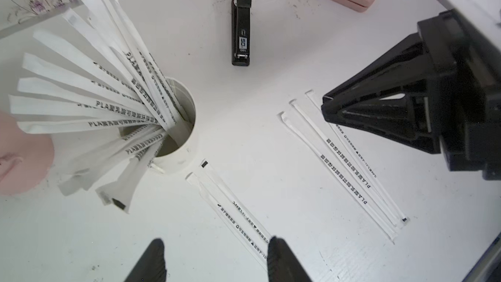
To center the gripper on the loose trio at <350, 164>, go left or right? From what I can see, right.
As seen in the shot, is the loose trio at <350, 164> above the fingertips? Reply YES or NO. YES.
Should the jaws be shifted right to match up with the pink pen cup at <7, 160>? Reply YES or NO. NO
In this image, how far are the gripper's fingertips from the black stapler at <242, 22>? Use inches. Distance is 15.3 inches.
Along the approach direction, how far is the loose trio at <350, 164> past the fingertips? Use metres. 0.257 metres in the pointing direction.
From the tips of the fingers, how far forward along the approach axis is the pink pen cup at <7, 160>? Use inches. About 6.5 inches.
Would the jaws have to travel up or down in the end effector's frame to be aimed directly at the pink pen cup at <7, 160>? Go down.
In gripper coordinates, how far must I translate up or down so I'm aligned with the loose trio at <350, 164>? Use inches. Go 6.5 inches down.
